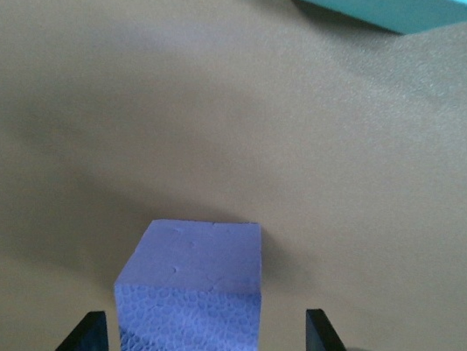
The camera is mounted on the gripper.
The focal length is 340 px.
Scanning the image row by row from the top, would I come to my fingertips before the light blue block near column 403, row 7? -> No.
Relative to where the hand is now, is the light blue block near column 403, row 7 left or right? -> Going by the photo, right.
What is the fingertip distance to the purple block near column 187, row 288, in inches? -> Something like 1.8in.
